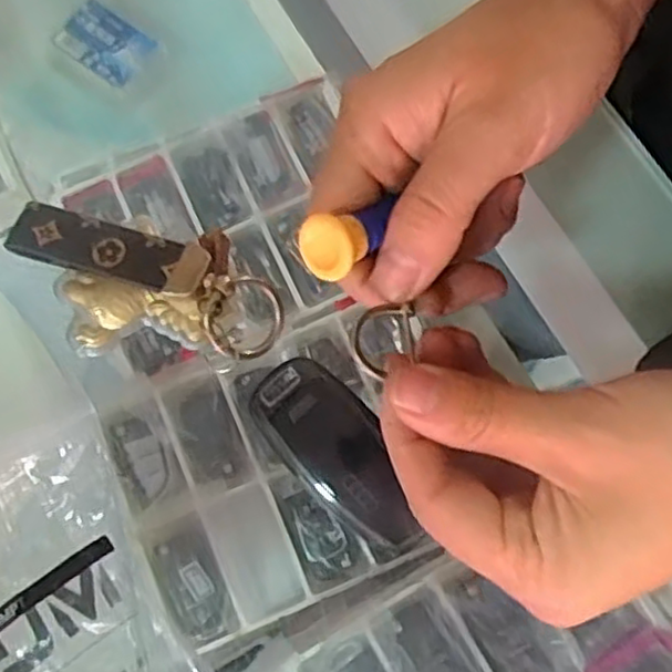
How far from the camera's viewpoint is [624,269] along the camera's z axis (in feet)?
1.001

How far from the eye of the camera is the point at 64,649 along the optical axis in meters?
0.262

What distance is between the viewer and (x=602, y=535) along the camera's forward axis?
0.601ft

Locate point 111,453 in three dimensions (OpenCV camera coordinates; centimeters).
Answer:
(-15.1, 7.9, 50.5)

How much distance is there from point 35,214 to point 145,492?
10.44 inches

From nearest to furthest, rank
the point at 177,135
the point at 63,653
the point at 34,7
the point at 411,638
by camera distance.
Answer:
the point at 63,653
the point at 411,638
the point at 177,135
the point at 34,7

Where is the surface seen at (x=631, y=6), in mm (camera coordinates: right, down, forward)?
(78, -87, 202)

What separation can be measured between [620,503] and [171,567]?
0.376 m

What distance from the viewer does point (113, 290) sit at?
292 millimetres

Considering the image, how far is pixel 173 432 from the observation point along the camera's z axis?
1.670 ft

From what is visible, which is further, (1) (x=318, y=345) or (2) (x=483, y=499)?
(1) (x=318, y=345)

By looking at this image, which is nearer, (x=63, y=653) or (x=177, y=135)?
(x=63, y=653)

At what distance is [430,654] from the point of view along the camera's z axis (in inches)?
16.18

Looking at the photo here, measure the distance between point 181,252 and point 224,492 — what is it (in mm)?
264

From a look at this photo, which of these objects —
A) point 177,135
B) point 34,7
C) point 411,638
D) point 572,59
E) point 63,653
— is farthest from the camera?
point 34,7

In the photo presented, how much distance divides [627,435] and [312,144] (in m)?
0.459

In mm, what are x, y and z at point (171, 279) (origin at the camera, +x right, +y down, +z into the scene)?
(-61, -21, 277)

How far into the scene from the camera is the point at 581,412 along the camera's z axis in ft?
0.615

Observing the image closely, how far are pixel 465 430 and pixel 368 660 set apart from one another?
0.866 ft

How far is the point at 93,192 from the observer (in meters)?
0.586

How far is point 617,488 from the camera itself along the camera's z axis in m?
0.182

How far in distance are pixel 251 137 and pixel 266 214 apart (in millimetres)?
67

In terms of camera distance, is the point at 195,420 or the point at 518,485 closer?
the point at 518,485
